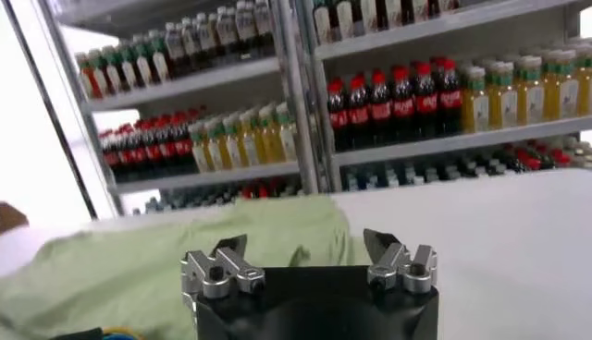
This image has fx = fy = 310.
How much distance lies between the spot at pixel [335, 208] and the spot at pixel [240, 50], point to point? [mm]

Roughly 833 mm

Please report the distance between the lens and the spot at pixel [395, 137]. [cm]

Roughly 102.9 cm

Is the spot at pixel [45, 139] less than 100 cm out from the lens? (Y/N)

N

